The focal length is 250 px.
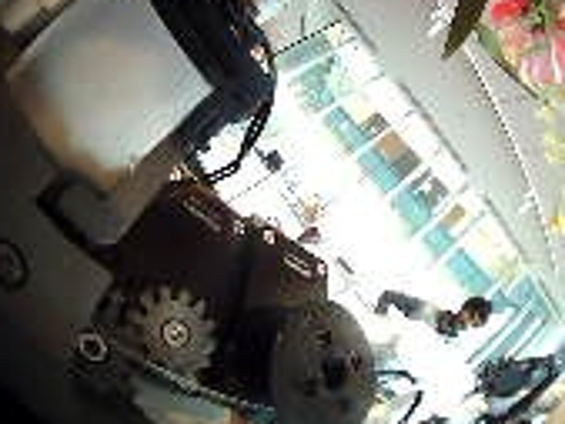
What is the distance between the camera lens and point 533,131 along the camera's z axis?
136.3 cm

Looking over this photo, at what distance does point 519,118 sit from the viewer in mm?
1393

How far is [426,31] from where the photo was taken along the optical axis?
1.588 m

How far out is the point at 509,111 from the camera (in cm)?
143.3

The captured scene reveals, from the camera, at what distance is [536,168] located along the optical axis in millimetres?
1603

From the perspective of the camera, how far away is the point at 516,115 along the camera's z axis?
1398 millimetres
